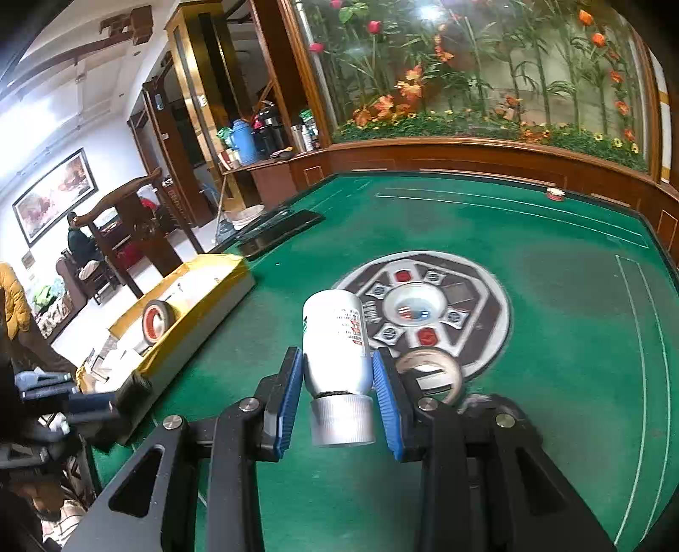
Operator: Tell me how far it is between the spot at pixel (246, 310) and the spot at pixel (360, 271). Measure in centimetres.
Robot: 15.0 cm
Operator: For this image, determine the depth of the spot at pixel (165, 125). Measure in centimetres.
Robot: 252.8 cm
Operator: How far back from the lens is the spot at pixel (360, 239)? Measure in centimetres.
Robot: 38.3 cm
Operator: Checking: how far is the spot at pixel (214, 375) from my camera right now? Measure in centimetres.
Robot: 24.0 cm
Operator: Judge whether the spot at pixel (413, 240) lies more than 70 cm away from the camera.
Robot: no
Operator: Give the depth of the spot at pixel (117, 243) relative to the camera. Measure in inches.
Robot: 102.3 in
